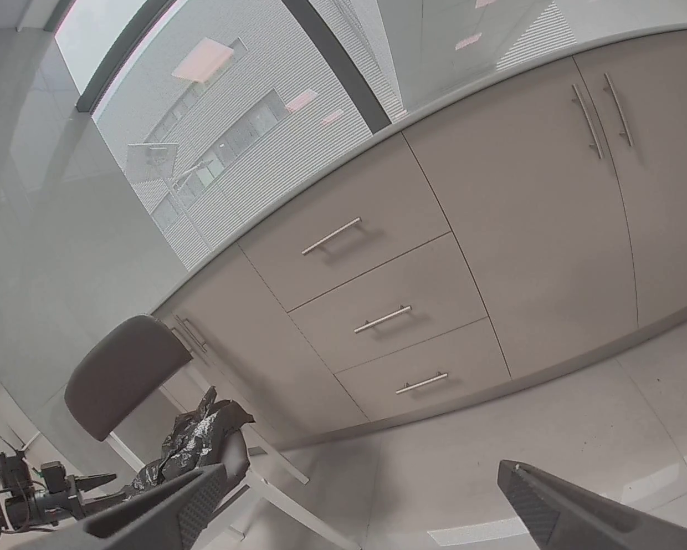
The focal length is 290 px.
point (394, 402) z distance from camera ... 77.3 centimeters
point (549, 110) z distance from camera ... 42.9 centimeters
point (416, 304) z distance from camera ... 64.2 centimeters
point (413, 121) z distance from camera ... 50.2 centimeters
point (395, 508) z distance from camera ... 60.6 centimeters
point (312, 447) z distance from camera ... 102.8 centimeters
